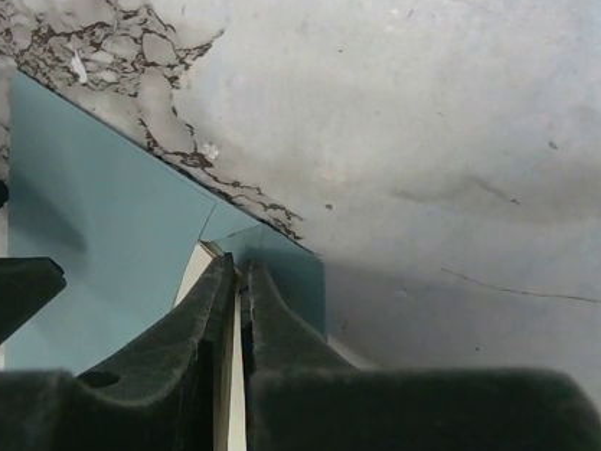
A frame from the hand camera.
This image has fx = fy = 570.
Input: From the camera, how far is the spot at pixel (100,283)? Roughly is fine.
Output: 0.19 m
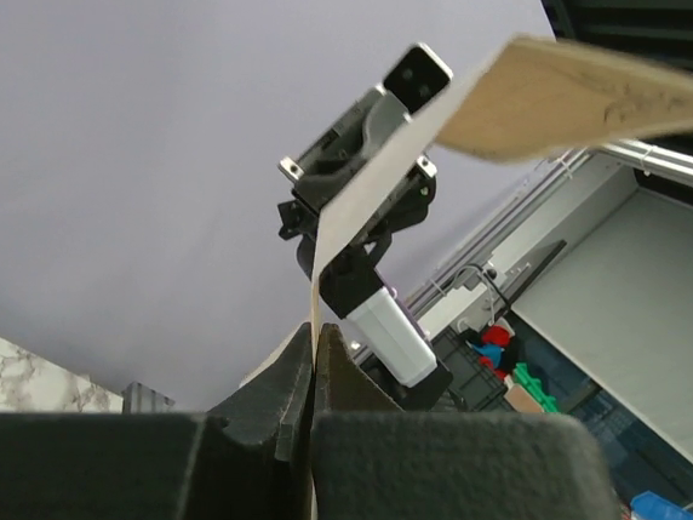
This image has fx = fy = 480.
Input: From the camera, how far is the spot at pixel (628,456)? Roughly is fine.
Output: 2.33 m
